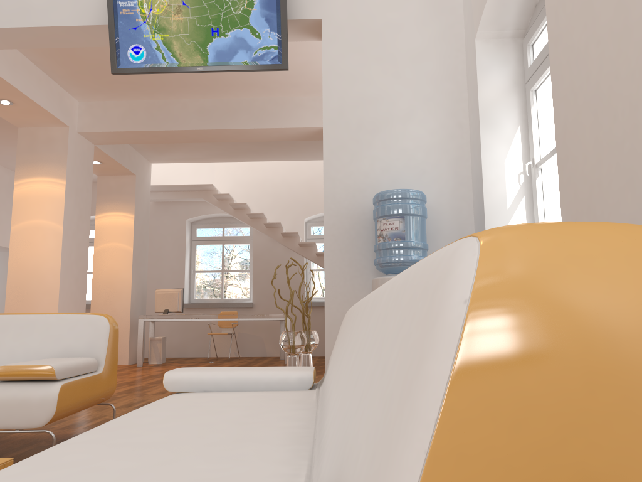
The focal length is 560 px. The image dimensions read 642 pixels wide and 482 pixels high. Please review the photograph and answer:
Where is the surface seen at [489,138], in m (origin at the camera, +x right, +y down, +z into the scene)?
(1.19, -0.72, 3.92)

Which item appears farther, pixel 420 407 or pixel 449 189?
pixel 449 189

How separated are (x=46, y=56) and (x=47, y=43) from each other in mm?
1205

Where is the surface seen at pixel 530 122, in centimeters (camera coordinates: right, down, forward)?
(145, -82, 384)

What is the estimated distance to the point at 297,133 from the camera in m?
7.07

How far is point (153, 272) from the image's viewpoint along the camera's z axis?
10.7 meters

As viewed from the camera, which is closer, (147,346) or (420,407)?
(420,407)

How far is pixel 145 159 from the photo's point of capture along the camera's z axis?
30.9 feet

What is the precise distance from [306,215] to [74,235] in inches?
188

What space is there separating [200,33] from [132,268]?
5.30m

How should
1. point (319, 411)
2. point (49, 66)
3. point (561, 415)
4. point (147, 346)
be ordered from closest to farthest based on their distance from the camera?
point (561, 415), point (319, 411), point (49, 66), point (147, 346)

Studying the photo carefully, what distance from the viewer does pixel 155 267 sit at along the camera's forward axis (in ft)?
35.0

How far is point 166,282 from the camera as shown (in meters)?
10.6

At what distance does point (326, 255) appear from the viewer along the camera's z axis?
4.14m

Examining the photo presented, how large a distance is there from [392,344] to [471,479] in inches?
7.7

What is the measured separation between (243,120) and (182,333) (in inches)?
201

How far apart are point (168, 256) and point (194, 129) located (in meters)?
4.37

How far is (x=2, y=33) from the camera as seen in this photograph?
4.60 m

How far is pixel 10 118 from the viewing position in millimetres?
6470

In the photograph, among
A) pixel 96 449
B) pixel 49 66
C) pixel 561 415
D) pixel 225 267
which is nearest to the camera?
pixel 561 415

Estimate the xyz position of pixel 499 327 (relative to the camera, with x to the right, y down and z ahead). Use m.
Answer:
(0.10, 0.05, 0.30)

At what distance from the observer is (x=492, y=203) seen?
3.85m

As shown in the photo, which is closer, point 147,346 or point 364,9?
point 364,9
